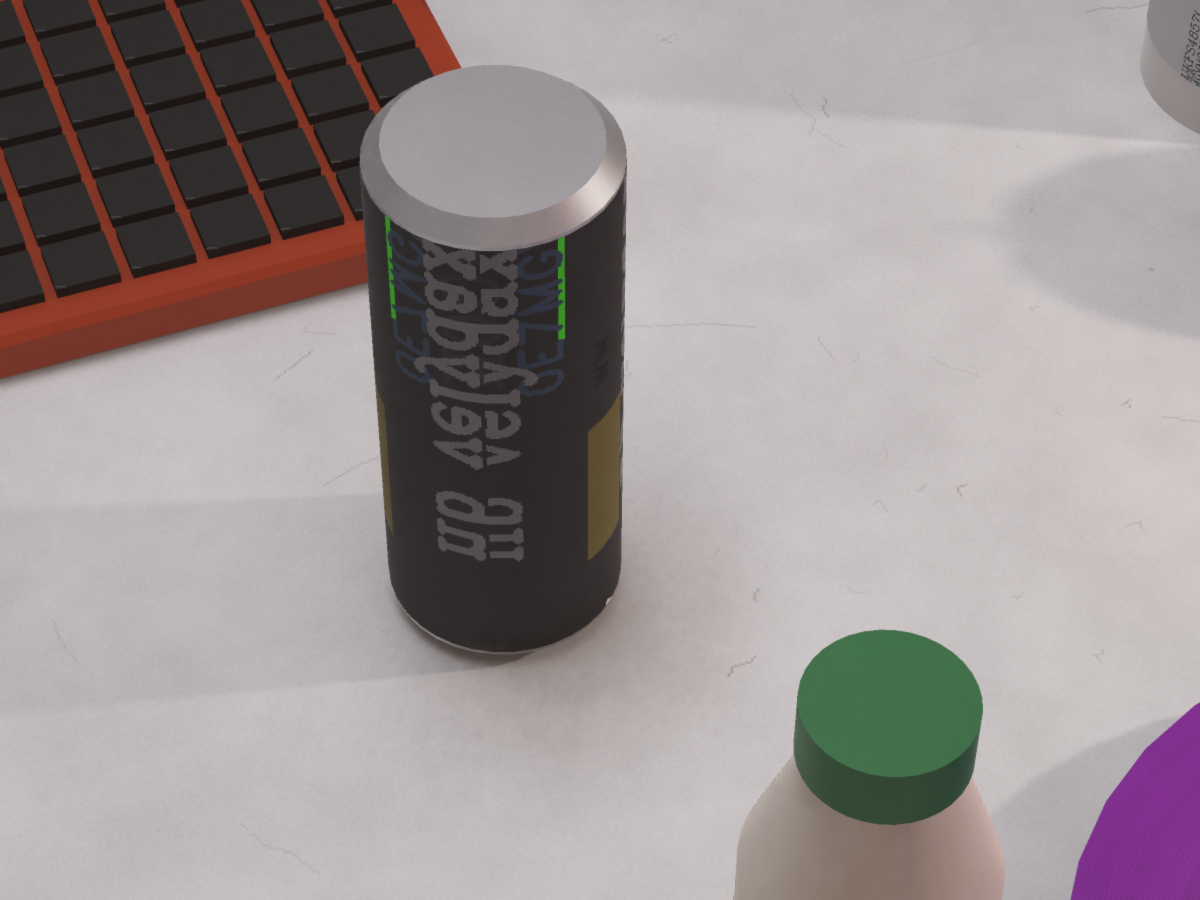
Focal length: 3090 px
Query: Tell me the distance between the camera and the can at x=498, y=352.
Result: 0.618 m.
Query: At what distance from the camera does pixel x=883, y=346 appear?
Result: 0.760 m.
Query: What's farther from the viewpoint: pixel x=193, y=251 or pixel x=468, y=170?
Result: Pixel x=193, y=251.
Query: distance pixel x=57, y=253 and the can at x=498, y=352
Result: 0.181 m.
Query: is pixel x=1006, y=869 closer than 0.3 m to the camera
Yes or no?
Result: No.
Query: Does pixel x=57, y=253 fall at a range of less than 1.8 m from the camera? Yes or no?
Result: Yes.
